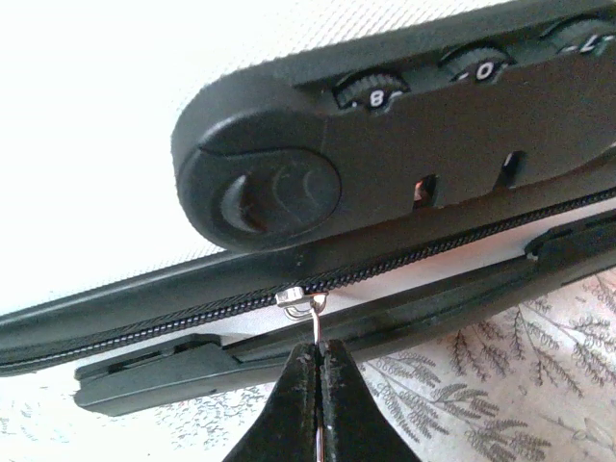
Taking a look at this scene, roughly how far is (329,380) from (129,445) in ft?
0.528

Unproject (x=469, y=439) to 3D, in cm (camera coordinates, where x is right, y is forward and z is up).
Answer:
(7.0, 16.3, -9.0)

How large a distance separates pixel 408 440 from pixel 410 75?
0.522ft

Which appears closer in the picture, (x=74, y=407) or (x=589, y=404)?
(x=589, y=404)

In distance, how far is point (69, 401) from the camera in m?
0.195

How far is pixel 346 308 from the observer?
125mm

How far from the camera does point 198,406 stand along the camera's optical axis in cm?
18.4

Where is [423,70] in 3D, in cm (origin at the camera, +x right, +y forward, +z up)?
(1.9, 6.3, 2.8)

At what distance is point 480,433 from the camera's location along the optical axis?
0.535 ft

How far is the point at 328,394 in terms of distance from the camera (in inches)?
2.56

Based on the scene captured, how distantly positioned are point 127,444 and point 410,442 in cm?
13.4

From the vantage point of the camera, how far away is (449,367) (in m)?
0.182

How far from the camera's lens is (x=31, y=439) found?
187 mm

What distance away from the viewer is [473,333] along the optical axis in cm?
18.9

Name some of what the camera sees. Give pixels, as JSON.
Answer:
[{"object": "slider", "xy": [295, 298]}, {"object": "black zip", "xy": [417, 256]}, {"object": "black rail", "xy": [404, 318]}, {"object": "combination lock", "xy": [385, 145]}]

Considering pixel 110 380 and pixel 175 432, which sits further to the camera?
pixel 175 432

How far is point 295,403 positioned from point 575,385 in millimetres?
169

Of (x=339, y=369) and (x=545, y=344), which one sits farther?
(x=545, y=344)
